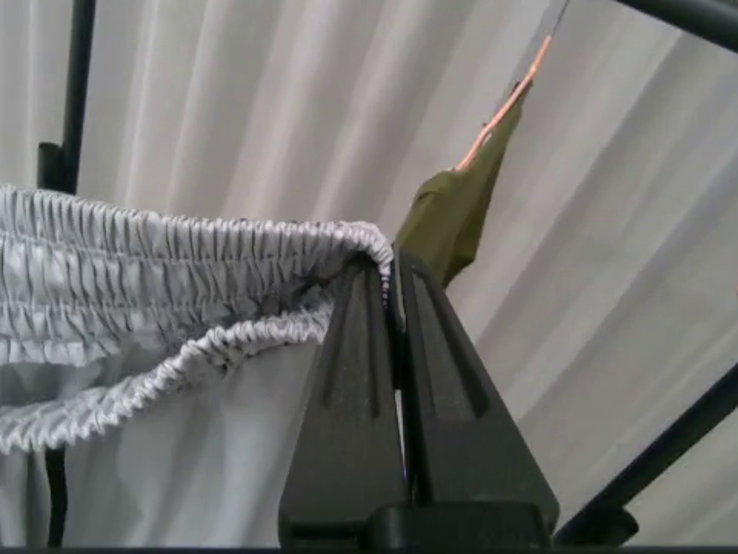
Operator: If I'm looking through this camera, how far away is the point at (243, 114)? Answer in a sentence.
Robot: The camera depth at the point at (243, 114) is 116.6 centimetres.
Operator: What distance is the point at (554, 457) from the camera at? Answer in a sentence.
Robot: The distance between the camera and the point at (554, 457) comes out to 117.9 centimetres.
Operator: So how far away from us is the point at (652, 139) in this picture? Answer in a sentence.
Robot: The camera depth at the point at (652, 139) is 86.9 centimetres.
